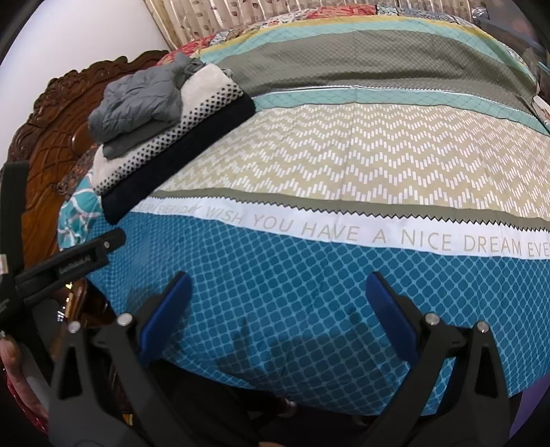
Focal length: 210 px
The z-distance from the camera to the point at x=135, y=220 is 37cm.
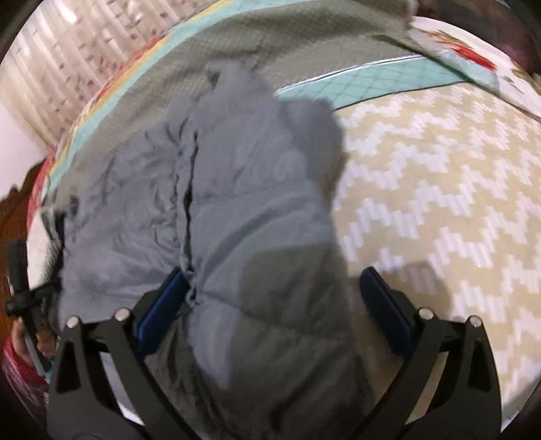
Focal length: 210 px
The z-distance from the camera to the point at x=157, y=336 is 7cm.
